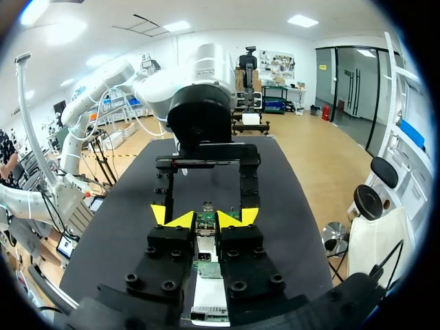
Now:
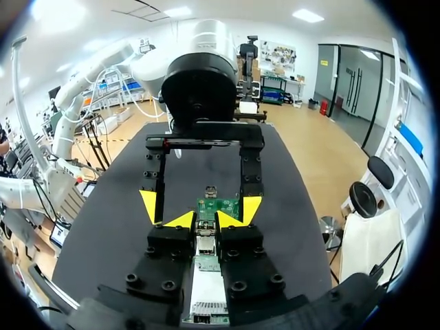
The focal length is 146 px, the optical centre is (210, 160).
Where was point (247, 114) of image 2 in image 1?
[250, 126]
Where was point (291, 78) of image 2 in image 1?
[292, 85]
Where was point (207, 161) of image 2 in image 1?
[211, 177]
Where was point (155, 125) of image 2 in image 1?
[160, 142]
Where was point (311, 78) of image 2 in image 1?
[311, 84]
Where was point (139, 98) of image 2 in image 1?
[144, 113]
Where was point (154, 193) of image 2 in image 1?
moved
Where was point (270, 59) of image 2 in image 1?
[270, 68]
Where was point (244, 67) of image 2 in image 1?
[244, 78]
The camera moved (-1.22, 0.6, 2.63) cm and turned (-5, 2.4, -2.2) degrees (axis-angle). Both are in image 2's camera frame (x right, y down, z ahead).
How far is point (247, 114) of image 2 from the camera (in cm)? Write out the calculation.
Match in image 1: (250, 126)
Lens distortion: small
Without the rotation = (250, 126) rotated by (5, -2.4, 2.2) degrees = (246, 114)
Disparity in x = 246 - 247 = -1 px, too small to triangulate
Depth by eye ~ 220.0 cm
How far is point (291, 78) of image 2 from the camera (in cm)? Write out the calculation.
Match in image 1: (292, 85)
Lens distortion: too large to triangulate
Depth by eye ~ 315.0 cm
